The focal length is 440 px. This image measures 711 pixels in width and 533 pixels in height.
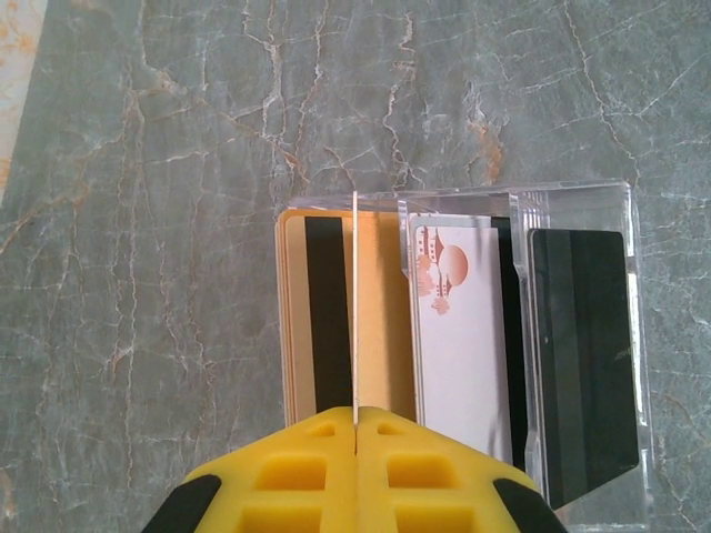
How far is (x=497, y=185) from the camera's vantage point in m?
0.180

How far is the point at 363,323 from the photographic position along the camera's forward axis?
5.18 inches

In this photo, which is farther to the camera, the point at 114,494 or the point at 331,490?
the point at 114,494

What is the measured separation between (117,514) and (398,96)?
0.808 feet

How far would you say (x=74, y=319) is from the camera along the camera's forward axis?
0.750 feet

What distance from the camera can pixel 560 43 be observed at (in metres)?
0.175

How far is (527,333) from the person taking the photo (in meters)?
0.132

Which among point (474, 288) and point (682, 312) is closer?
point (474, 288)

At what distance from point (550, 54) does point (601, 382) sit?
0.424 feet

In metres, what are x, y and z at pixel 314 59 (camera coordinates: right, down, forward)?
(-0.016, -0.096, 0.199)

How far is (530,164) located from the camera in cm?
17.7

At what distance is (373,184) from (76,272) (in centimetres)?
16.4

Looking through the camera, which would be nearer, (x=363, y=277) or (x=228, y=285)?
(x=363, y=277)

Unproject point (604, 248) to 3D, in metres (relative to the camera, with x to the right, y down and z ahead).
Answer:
(0.079, -0.006, 0.134)

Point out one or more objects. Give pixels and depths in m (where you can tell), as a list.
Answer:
- tan card (354, 300)
- table (167, 222): 0.216 m
- clear box (578, 200)

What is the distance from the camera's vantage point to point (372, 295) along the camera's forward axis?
0.133 m

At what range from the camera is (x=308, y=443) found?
0.242 ft

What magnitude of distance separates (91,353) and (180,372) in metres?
0.054
